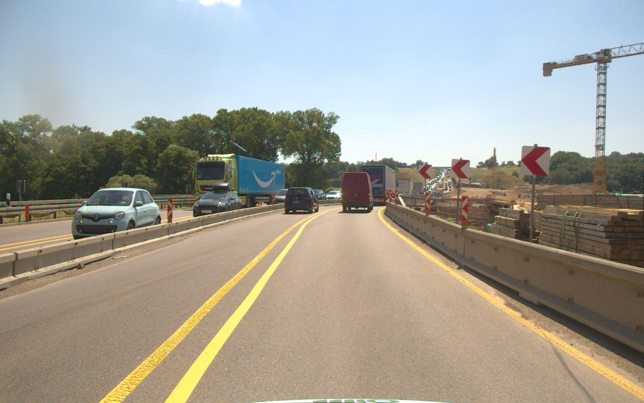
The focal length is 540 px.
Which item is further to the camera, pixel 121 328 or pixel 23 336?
pixel 121 328

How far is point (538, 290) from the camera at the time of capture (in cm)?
811

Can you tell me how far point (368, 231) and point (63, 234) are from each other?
1082 cm

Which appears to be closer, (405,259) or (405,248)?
(405,259)

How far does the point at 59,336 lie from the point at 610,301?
6.09m

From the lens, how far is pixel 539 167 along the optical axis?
973 cm

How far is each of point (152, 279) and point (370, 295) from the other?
12.5ft

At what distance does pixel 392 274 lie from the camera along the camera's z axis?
10719 mm

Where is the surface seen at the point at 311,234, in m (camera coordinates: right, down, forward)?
(-0.58, 1.23, 19.32)

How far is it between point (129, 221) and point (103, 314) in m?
9.81

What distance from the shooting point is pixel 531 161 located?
31.9 feet

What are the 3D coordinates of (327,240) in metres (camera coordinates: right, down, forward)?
(0.02, 1.26, 17.13)

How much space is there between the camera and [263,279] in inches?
381

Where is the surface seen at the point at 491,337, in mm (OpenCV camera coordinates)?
(1924, 1559, 6353)

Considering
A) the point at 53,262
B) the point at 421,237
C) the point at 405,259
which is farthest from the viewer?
the point at 421,237

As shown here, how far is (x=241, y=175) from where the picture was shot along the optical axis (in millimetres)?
43035

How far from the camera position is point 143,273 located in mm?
10047

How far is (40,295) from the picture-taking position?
8.11 metres

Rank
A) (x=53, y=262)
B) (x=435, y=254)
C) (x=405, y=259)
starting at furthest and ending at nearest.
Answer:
(x=435, y=254) > (x=405, y=259) > (x=53, y=262)

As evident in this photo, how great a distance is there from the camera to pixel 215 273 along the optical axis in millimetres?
10235

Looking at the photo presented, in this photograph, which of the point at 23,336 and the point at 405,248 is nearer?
the point at 23,336

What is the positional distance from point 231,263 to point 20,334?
603cm

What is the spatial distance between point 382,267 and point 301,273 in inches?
79.1
